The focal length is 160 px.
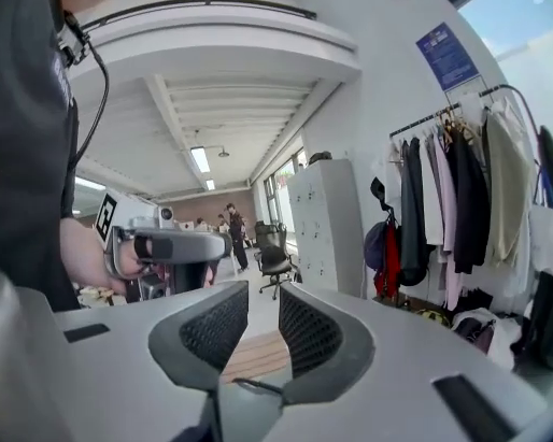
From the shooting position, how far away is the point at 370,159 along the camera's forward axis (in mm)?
1434

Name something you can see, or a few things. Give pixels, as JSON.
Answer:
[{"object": "wooden panel", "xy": [253, 358]}]

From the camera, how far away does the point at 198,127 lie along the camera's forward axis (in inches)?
84.87

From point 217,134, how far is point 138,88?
5.125 ft

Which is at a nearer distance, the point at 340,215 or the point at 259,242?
the point at 340,215

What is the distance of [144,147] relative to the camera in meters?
2.20

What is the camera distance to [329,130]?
1.88m

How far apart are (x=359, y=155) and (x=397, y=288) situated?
1.30 meters

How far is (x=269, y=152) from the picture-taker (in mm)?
3739

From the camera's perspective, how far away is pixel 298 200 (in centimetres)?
213.6

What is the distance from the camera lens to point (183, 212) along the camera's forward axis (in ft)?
14.92

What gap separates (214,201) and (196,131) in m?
2.74

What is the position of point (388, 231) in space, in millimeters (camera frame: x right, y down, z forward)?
(839, 94, 1109)

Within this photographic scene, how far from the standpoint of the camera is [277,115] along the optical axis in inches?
91.41

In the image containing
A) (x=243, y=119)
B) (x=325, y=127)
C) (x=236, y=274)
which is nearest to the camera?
(x=325, y=127)

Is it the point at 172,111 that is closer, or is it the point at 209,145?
the point at 172,111

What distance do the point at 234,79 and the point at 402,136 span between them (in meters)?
1.75

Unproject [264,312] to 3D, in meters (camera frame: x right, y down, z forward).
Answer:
(-0.171, 1.371, 2.313)
